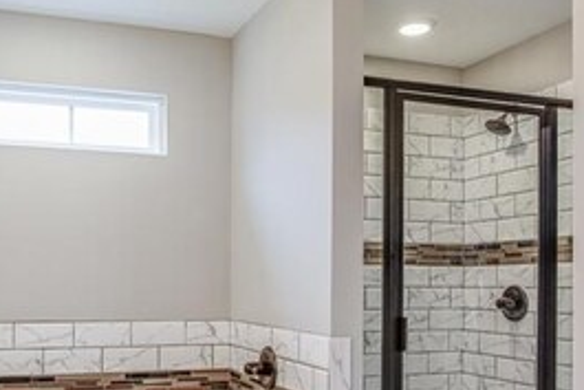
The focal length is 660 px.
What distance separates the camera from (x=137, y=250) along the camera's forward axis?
3.13 meters

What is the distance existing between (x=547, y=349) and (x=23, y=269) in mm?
2376

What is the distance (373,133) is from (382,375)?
1.00 m

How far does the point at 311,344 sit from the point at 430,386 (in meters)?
0.84

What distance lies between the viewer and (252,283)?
3024 mm

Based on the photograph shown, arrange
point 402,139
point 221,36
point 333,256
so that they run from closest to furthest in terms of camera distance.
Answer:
point 333,256 < point 402,139 < point 221,36

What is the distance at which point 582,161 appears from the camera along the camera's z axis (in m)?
1.53

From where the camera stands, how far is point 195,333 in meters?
3.17

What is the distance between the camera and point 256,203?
3033mm

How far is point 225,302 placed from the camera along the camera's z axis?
326 cm

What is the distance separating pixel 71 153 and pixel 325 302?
1459 millimetres

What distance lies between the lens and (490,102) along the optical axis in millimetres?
2990

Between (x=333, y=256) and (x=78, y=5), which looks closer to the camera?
(x=333, y=256)

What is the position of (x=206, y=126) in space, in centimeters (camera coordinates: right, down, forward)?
(-44, -33, 335)

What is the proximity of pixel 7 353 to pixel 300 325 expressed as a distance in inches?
53.6

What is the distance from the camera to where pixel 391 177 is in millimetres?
2822

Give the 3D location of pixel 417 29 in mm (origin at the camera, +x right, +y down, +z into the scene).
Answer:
(581, -778, 3478)

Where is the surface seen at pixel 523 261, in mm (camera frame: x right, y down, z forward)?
(1038, 323, 3199)

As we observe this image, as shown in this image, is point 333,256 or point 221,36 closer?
point 333,256

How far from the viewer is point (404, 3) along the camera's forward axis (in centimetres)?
315

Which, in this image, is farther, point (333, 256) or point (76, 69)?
point (76, 69)

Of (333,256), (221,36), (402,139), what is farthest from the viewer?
(221,36)

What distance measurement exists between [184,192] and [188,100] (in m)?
0.46
